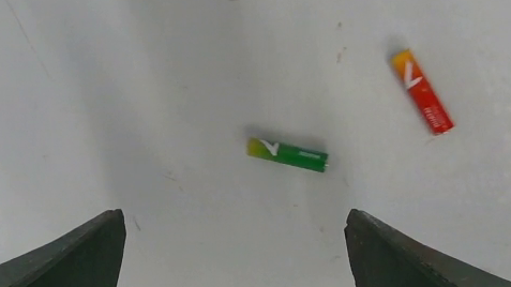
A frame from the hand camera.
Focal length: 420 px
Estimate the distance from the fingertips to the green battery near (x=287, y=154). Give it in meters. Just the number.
0.080
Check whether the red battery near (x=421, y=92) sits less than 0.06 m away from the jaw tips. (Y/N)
N
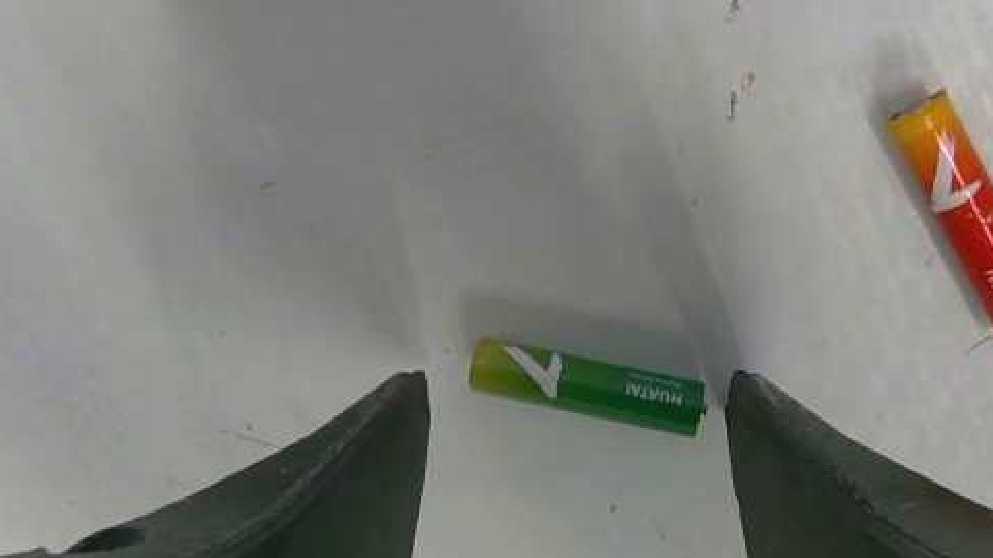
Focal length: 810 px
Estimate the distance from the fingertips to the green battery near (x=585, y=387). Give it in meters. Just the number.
0.004
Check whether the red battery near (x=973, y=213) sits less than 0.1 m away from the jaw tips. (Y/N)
Y
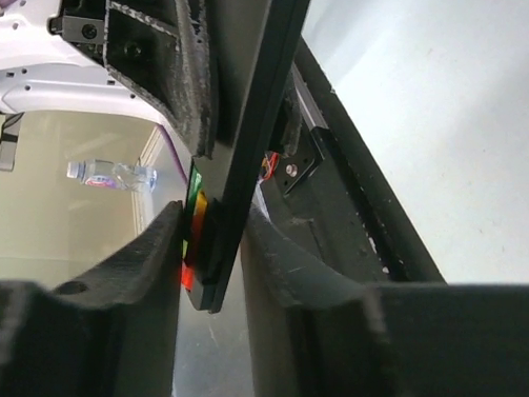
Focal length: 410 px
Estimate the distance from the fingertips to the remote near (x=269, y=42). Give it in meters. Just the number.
0.078
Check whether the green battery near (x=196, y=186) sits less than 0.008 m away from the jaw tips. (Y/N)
N
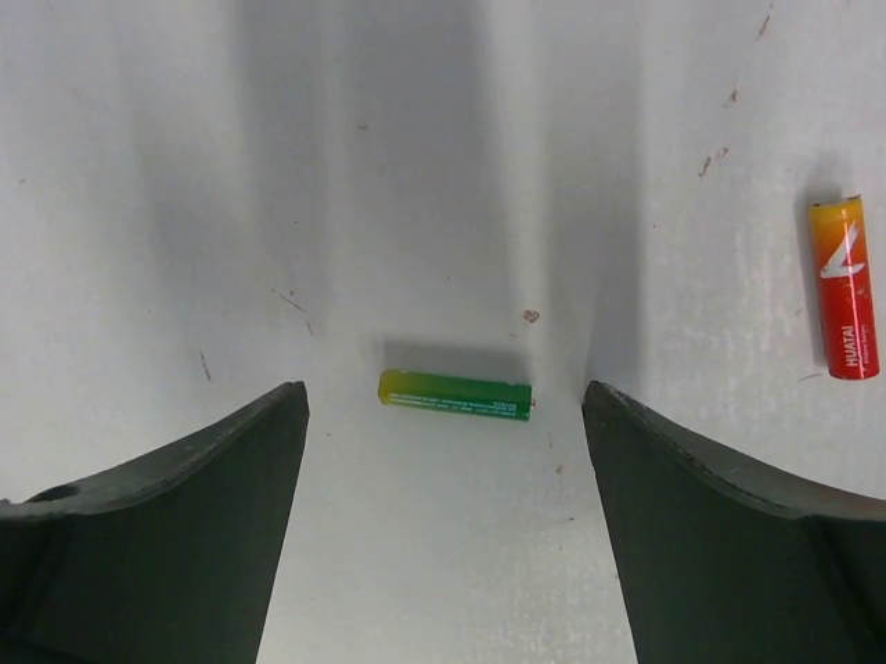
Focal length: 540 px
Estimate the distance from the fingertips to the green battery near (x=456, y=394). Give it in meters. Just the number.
0.005
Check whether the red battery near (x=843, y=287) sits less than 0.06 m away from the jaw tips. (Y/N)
N
